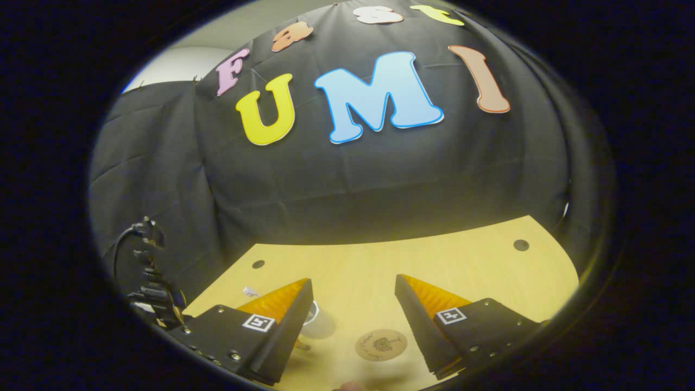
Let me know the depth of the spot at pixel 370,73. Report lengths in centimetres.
Around 38.3 centimetres
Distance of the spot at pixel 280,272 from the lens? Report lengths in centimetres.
Around 45.9 centimetres
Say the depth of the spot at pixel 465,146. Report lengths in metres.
Around 0.375 metres
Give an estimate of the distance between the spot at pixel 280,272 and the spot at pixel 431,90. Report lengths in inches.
Around 29.0 inches
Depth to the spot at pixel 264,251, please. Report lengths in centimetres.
Around 59.5 centimetres
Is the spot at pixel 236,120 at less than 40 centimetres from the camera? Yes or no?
No
